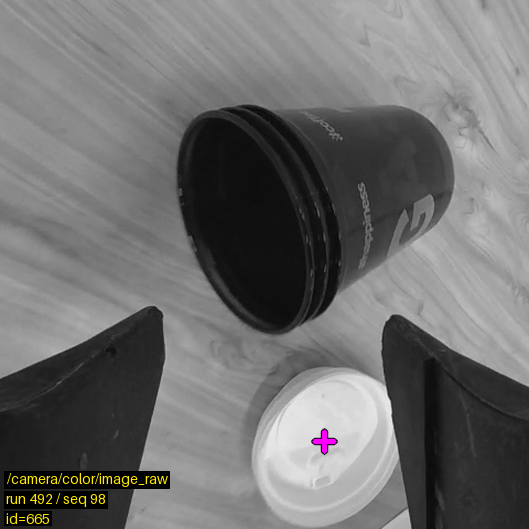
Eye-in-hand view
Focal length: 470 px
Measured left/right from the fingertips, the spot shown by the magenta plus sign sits 2.6 cm right.
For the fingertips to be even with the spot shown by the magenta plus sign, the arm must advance 1.6 cm.
